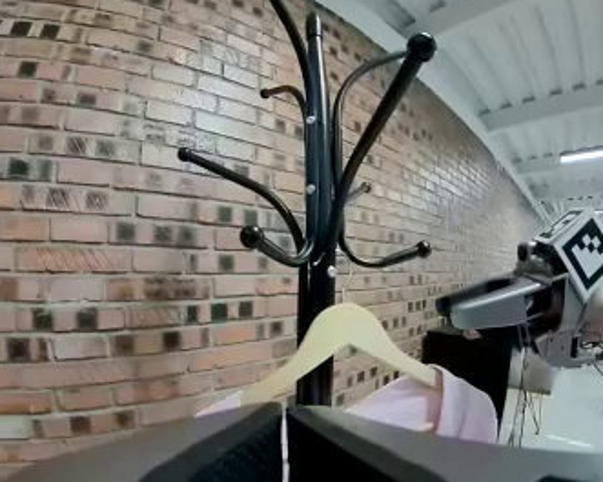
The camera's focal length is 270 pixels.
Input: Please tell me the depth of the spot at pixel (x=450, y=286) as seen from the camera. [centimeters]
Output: 163.4
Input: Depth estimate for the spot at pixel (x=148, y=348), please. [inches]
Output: 22.6
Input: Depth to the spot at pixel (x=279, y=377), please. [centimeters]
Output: 28.3
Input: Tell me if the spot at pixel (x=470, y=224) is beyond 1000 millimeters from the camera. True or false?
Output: true
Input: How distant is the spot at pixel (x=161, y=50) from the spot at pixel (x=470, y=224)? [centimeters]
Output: 214.9
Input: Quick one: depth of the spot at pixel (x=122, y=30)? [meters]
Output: 0.568
